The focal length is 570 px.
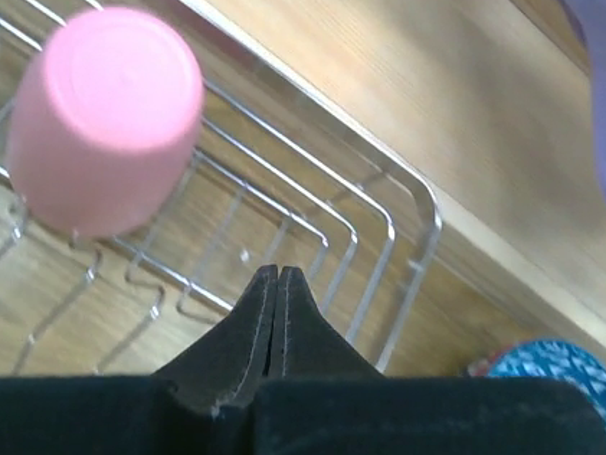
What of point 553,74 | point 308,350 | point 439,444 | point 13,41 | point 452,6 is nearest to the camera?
point 439,444

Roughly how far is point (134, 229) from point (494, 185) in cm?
25.7

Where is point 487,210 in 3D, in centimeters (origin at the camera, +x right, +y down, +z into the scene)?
(13.3, -1.2, 40.7)

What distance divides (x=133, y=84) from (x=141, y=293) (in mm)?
152

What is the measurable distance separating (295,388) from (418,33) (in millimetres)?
404

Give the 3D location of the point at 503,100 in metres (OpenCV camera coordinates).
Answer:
(0.153, -0.097, 0.427)

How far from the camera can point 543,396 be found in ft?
0.113

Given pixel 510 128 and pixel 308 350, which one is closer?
pixel 308 350

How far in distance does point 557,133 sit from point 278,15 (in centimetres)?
24.5

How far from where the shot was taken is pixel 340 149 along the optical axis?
12.64 inches

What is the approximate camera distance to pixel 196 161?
1.077 ft

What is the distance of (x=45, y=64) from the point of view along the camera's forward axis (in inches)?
6.95

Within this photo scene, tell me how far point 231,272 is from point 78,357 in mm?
92

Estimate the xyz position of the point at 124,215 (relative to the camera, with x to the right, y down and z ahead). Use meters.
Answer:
(-0.073, -0.005, 0.231)

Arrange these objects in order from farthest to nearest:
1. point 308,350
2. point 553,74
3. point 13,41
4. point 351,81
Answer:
point 553,74
point 351,81
point 13,41
point 308,350

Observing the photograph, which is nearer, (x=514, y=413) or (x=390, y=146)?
(x=514, y=413)

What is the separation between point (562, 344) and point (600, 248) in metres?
0.151

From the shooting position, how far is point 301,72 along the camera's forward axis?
0.358m

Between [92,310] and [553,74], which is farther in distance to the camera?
[553,74]

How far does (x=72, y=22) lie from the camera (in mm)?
181

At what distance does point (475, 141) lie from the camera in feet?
1.348

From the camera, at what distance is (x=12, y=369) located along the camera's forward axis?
279 millimetres

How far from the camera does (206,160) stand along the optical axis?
0.331 metres
